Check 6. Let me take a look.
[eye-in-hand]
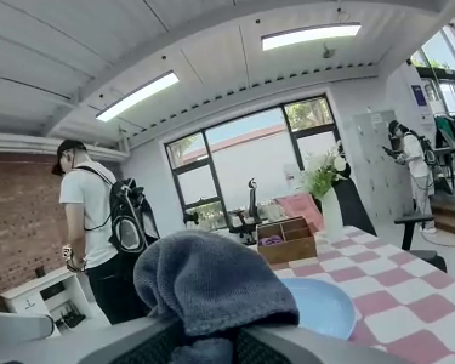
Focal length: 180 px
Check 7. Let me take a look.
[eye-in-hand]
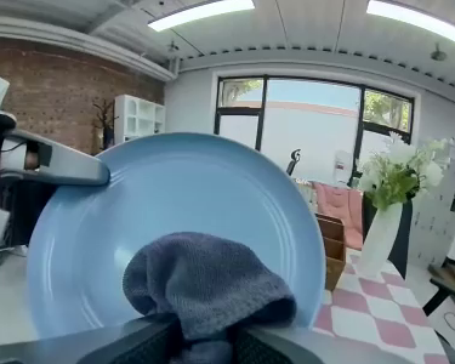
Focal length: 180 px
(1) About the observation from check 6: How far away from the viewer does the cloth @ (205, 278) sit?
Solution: 8.0 centimetres from the camera.
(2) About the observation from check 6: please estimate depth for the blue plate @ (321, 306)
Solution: That's 28.7 centimetres.
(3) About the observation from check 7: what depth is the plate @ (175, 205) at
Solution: About 18.4 centimetres.
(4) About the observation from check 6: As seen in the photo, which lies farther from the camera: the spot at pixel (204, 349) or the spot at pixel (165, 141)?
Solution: Probably the spot at pixel (165, 141).
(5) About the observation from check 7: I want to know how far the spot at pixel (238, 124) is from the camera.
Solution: Somewhere near 358.6 centimetres.
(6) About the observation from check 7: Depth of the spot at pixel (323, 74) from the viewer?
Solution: Roughly 283.3 centimetres from the viewpoint.
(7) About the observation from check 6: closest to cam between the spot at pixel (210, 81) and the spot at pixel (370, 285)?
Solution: The spot at pixel (370, 285), it seems.
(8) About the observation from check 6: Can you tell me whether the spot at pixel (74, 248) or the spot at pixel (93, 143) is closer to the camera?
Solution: Going with the spot at pixel (74, 248).
